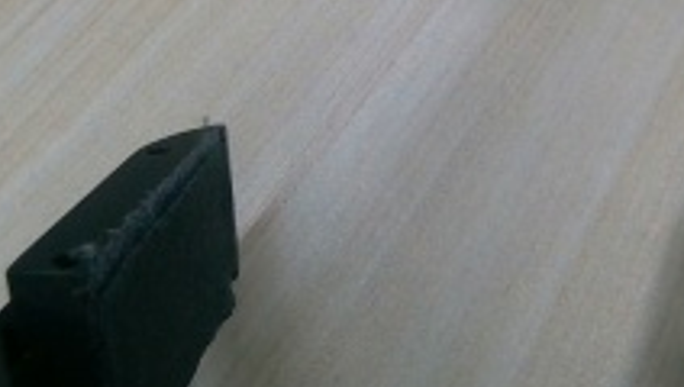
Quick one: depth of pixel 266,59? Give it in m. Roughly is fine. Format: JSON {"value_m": 0.12}
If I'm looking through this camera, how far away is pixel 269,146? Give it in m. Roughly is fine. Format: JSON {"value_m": 0.12}
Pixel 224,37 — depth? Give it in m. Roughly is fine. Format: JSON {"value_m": 0.13}
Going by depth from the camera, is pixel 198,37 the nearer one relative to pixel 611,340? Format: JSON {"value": false}
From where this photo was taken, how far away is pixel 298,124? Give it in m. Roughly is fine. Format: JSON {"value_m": 0.12}
